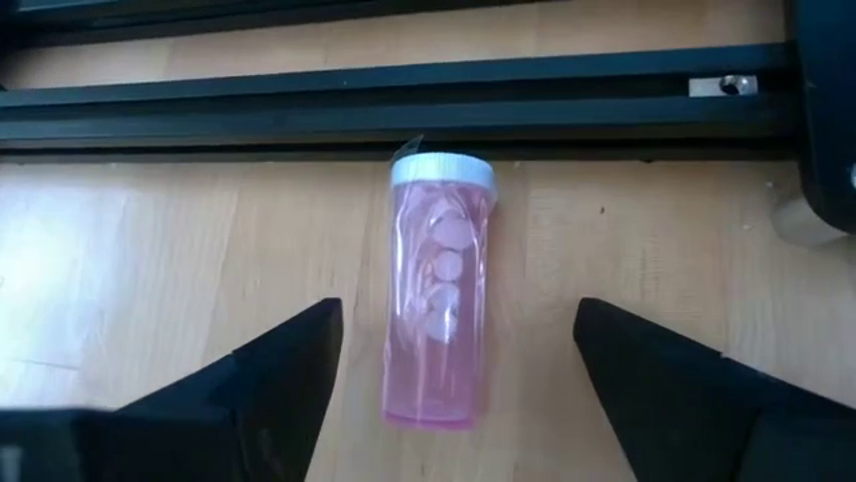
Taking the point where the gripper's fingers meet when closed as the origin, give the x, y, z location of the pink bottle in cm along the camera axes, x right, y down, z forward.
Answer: (-0.7, -3.1, -0.4)
